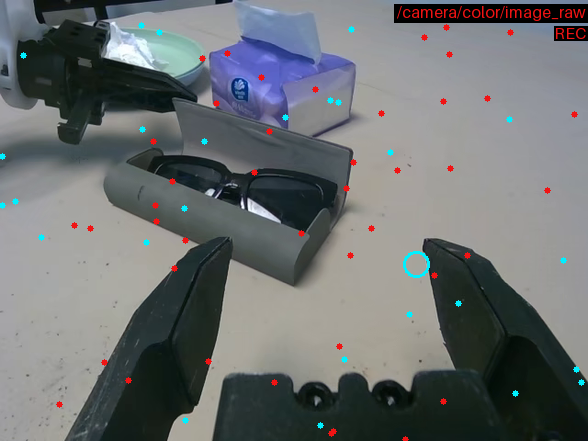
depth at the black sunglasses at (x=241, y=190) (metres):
0.248
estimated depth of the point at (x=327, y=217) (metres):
0.243
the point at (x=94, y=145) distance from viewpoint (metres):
0.319
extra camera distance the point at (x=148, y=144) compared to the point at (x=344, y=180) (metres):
0.074
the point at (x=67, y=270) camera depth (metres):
0.211
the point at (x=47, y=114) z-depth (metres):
0.356
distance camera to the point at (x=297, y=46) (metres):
0.326
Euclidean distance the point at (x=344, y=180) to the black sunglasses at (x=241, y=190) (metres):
0.072
